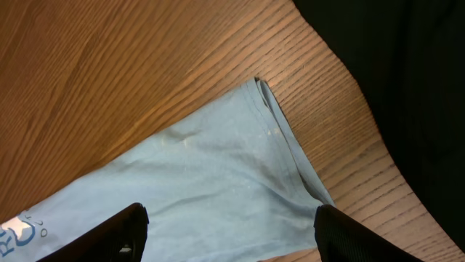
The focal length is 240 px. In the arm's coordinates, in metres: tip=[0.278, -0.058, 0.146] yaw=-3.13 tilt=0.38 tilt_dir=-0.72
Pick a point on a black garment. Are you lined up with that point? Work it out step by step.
Black garment: pixel (394, 38)
Going straight down, the gripper lands at: (274, 140)
Gap right in the picture ≈ 0.095 m
Gap up in the picture ≈ 0.092 m
Picture right, in the arm's axes = (cos(yaw), sin(yaw)) = (cos(-3.13), sin(-3.13)) = (-1.000, -0.012)
Picture up, in the arm's axes = (-sin(yaw), cos(yaw)) = (0.012, -1.000)
Move = gap right × picture right + gap up × picture up = 0.095 × (-1.000, -0.012) + 0.092 × (0.012, -1.000) = (-0.094, -0.093) m
New position = tip + move = (0.278, -0.058) + (-0.094, -0.093) = (0.184, -0.151) m
Length of the move = √((-0.094)² + (-0.093)²) = 0.132 m
Lined up (within 0.02 m)? 0.132 ≥ 0.02, so no
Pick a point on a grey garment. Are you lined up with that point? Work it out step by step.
Grey garment: pixel (213, 174)
Going straight down, the gripper lands at: (274, 140)
Gap right in the picture ≈ -0.065 m
Gap up in the picture ≈ -0.044 m
Picture right, in the arm's axes = (cos(yaw), sin(yaw)) = (cos(-3.13), sin(-3.13)) = (-1.000, -0.012)
Picture up, in the arm's axes = (-sin(yaw), cos(yaw)) = (0.012, -1.000)
Move = gap right × picture right + gap up × picture up = -0.065 × (-1.000, -0.012) + (-0.044) × (0.012, -1.000) = (0.064, 0.045) m
New position = tip + move = (0.278, -0.058) + (0.064, 0.045) = (0.342, -0.013) m
Length of the move = √(0.064² + 0.045²) = 0.078 m
Lined up (within 0.02 m)? 0.078 ≥ 0.02, so no
